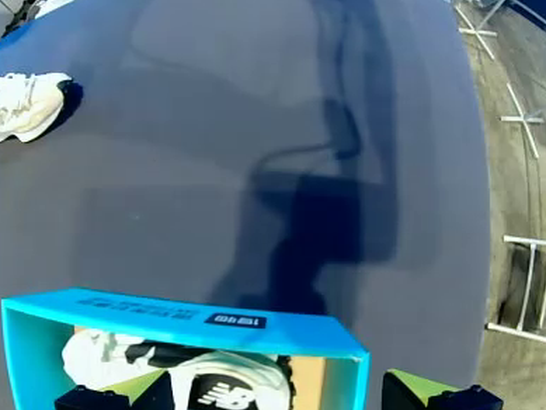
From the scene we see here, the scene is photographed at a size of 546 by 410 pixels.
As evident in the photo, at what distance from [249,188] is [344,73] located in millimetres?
221

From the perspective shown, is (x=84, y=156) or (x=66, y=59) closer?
(x=84, y=156)

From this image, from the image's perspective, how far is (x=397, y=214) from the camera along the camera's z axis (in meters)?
0.36

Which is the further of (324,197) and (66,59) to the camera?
(66,59)

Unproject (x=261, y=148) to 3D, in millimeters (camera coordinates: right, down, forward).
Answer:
(-14, -73, 375)

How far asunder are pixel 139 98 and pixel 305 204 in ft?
0.95

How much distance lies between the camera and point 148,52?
415mm

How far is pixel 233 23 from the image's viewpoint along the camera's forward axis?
0.42 meters

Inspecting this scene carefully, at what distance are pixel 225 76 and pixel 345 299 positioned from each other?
0.34 meters

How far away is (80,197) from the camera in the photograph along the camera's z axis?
37.1cm

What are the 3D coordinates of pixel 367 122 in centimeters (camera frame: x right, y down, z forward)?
(12.5, -11.5, 38.1)

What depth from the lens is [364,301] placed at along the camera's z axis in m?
0.34

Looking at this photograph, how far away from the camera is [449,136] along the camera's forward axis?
1.240ft

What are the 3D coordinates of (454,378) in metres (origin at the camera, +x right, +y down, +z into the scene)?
(0.262, 0.234, 0.311)

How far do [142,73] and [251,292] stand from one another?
371 millimetres

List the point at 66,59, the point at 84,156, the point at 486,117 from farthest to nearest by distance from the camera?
the point at 486,117 → the point at 66,59 → the point at 84,156

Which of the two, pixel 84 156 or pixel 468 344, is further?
pixel 84 156

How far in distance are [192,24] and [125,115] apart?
0.19 metres

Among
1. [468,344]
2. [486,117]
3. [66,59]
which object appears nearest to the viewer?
[468,344]

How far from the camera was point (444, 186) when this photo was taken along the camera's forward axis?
1.193 ft

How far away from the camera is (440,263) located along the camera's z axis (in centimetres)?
34.4

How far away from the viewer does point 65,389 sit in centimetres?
28.1

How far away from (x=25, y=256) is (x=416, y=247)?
23.21 inches
